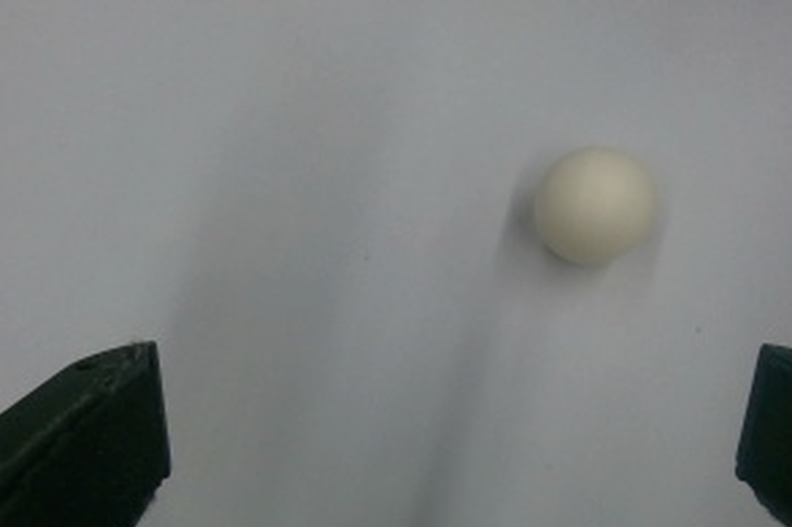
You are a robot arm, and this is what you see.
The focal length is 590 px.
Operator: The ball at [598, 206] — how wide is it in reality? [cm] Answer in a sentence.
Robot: That'd be about 3.9cm.
